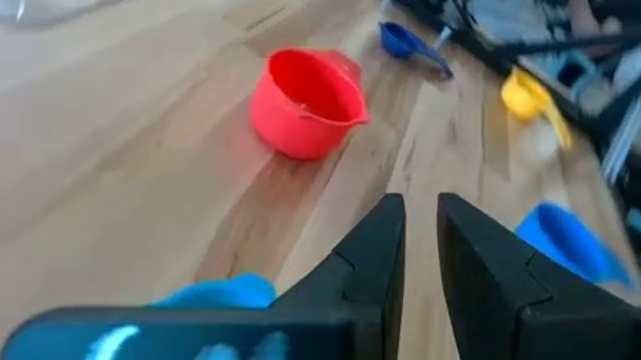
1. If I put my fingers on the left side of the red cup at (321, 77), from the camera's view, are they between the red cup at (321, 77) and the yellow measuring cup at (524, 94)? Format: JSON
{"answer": "no"}
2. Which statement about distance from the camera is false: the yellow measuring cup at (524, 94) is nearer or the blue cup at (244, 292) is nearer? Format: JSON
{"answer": "the yellow measuring cup is nearer"}
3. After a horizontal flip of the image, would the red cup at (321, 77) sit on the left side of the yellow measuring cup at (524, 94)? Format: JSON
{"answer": "no"}
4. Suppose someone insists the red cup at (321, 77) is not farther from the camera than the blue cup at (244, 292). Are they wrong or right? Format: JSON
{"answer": "wrong"}
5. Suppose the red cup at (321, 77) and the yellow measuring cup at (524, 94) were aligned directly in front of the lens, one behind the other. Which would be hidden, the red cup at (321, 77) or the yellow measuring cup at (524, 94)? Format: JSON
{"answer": "the yellow measuring cup"}
